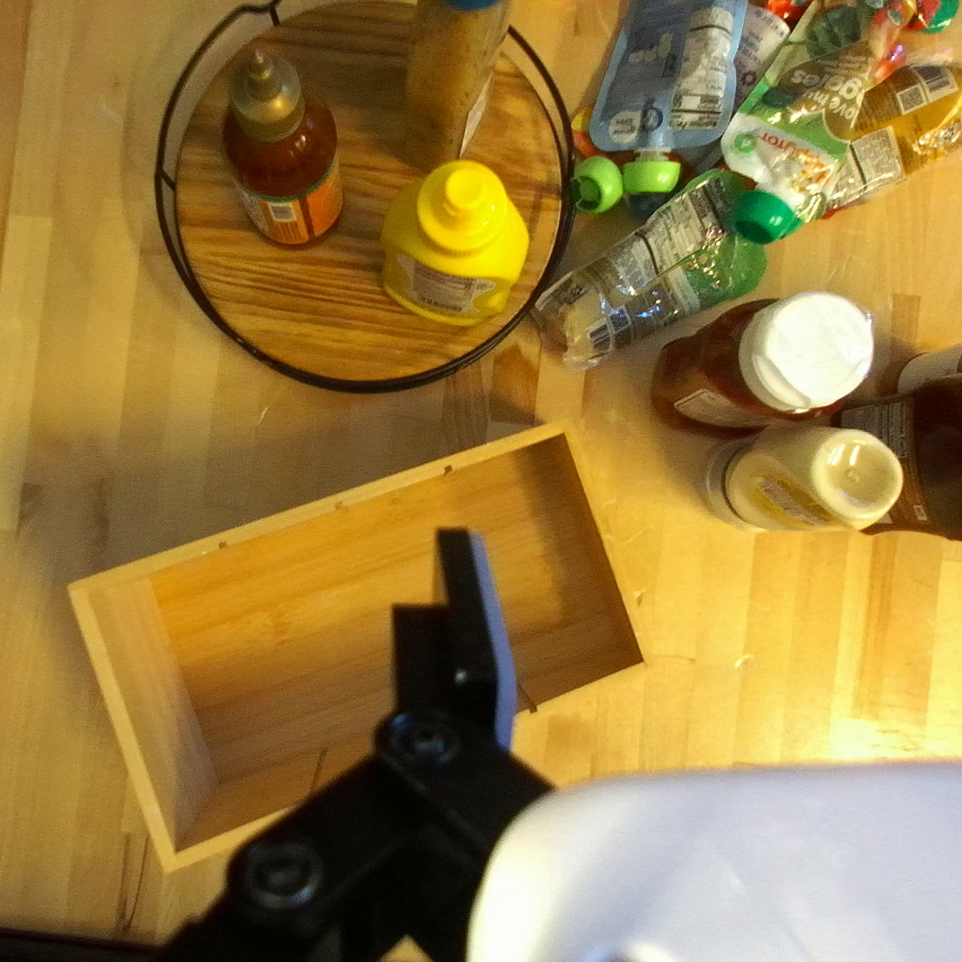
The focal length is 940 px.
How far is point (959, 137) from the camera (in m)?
0.547
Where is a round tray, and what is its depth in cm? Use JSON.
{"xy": [294, 298], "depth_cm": 55.2}
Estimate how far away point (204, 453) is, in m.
0.576
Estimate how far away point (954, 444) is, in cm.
44.9
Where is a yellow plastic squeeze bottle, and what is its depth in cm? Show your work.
Pixel: (454, 235)
Endpoints: (385, 218), (523, 264)
Apparent size = sqrt((523 - 385)^2 + (264 - 218)^2) = 145 px
Physical size: about 6.9 cm
Depth = focal length * physical size / apparent size = 940 * 6.9 / 145 = 44.7 cm
